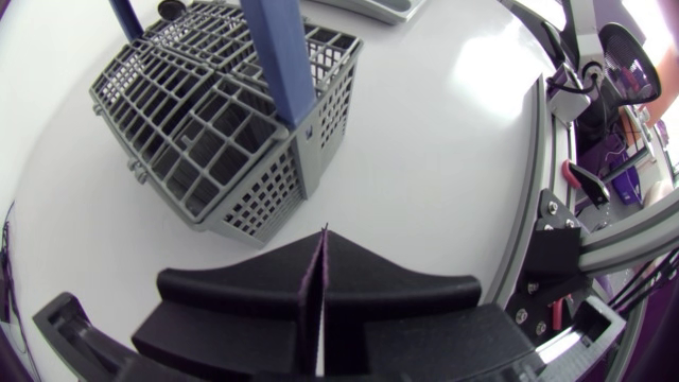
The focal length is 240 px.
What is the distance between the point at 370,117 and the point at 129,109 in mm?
232

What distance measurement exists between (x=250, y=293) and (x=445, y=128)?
0.909 feet

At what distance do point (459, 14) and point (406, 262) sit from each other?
530 millimetres

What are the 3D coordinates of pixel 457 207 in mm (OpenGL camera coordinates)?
(132, -35, -221)

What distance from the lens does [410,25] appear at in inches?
13.69

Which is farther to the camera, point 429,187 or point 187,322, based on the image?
point 429,187

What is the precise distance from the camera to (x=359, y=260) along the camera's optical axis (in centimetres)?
6.6

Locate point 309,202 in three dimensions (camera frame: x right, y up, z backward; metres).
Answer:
(-0.019, -0.027, -0.220)

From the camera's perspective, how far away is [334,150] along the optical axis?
0.756ft

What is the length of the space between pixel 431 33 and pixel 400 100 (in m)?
0.195

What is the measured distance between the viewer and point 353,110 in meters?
0.262

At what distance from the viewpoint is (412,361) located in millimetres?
30

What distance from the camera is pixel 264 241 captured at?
19.2 cm

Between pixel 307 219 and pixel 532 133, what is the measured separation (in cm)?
34.1

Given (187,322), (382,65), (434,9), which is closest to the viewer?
(187,322)

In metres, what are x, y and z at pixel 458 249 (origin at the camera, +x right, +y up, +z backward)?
(0.127, -0.075, -0.203)

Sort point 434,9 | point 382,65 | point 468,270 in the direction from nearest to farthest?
point 468,270
point 382,65
point 434,9

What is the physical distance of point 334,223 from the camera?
0.213 meters

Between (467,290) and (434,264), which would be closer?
(467,290)

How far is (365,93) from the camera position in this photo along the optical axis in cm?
27.4

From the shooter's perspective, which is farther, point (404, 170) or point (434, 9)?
point (434, 9)

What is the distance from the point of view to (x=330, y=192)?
22.5 centimetres

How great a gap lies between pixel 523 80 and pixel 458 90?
197 mm
